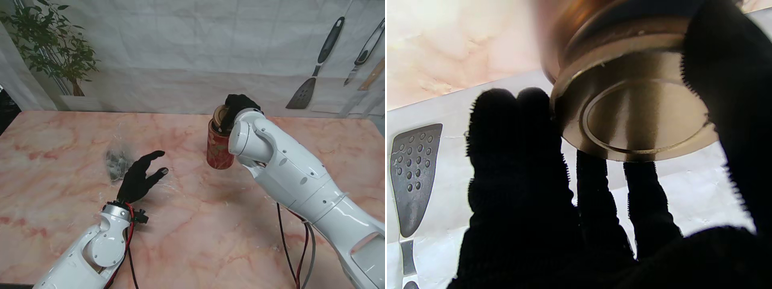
Distance of the gold lid at pixel 638,116 relative to the point at 646,148? No need to be exact.
1 inch

Out of the point at 510,47 and the point at 572,65, which is closer in?
1: the point at 510,47
2: the point at 572,65
2: the point at 572,65

the depth at the gold lid at pixel 638,116?
1: 7 inches
2: 12 inches
3: 2 inches
4: 4 inches
4: 4 inches

Determine whether the point at 440,274 is located at a distance greater than 8 inches from the camera.
1: No
2: Yes
2: Yes

